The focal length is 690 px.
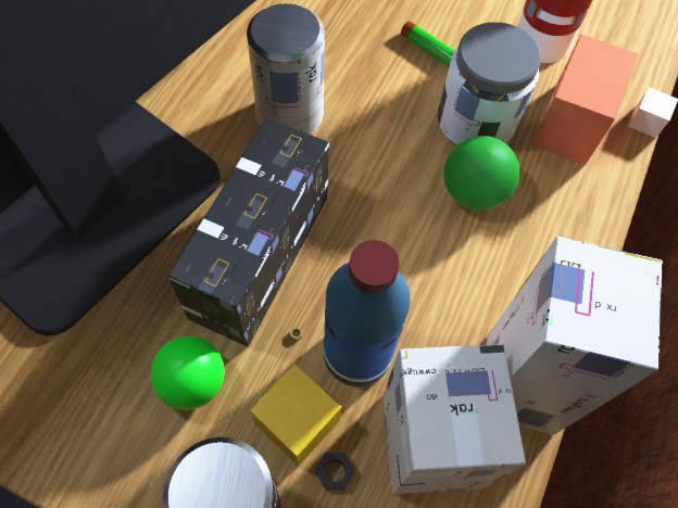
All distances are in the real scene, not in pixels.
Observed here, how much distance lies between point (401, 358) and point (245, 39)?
42.6 centimetres

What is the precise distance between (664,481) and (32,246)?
55.1 cm

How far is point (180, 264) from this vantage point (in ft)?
1.66

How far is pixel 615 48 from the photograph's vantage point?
24.99 inches

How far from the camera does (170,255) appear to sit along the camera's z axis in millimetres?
613

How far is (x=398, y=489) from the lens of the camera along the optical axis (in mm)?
506

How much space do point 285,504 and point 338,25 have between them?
1.592 ft

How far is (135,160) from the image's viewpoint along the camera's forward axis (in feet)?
2.11

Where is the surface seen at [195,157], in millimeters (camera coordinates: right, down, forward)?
(-136, -91, 646)

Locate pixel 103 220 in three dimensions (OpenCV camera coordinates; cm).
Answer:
(-21.2, -3.0, 61.4)

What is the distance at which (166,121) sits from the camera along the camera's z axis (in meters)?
0.68

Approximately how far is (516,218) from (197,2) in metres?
0.34

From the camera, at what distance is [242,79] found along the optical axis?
2.297 feet

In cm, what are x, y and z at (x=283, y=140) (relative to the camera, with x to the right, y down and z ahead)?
(-4.6, -9.2, 55.6)

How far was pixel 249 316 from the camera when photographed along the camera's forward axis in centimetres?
53.9

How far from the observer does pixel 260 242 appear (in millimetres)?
516
